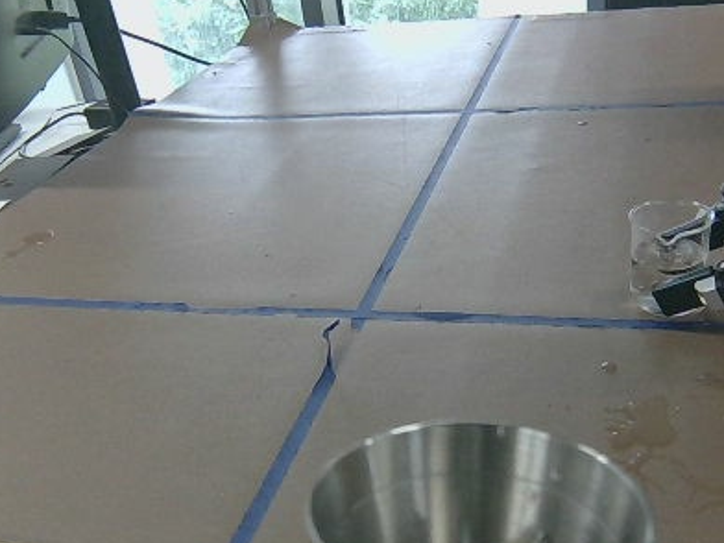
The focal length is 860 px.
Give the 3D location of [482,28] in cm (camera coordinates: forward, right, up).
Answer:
(120.0, 16.7, 33.2)

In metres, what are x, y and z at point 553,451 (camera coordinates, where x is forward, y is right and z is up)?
(0.202, 0.046, -0.043)

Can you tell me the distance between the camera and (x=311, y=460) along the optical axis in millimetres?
451

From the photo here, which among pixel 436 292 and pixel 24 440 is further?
pixel 436 292

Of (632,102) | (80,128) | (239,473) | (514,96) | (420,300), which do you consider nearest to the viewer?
(239,473)

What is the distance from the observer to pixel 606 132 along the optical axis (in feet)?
2.652

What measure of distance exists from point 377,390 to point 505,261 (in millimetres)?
169

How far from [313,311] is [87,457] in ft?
0.587

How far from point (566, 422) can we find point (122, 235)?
17.54 inches

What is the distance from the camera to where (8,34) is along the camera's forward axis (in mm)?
982

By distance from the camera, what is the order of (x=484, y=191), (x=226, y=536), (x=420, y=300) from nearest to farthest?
(x=226, y=536) → (x=420, y=300) → (x=484, y=191)

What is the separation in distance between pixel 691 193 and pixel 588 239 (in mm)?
110

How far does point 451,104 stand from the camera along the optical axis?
939 millimetres

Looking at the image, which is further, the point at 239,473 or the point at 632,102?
the point at 632,102

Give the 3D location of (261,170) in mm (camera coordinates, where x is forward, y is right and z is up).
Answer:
(837, -96, 96)

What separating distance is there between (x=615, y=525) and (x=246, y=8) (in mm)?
1225

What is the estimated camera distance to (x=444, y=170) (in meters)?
0.777

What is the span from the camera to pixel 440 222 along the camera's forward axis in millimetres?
685

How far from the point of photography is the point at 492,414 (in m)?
0.464

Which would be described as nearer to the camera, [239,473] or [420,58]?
[239,473]

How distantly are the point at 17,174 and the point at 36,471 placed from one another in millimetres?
636

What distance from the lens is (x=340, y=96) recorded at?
3.317 feet

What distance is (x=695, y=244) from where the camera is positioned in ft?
1.658
